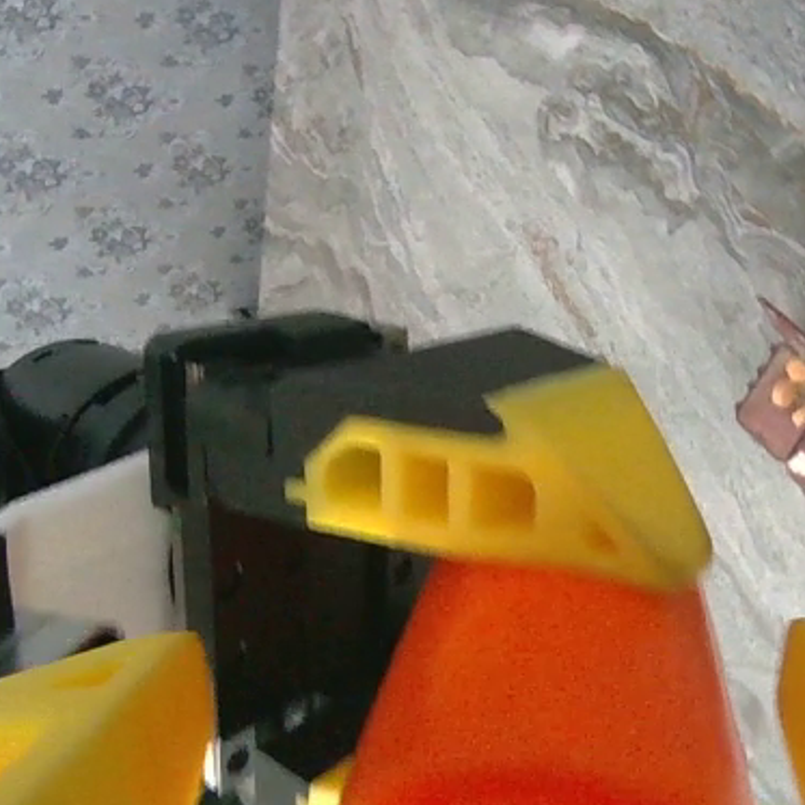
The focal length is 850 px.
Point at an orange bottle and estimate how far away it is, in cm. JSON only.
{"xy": [551, 724], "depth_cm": 9.1}
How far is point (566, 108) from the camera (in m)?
0.397
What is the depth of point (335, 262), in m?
0.602
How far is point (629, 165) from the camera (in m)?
0.372
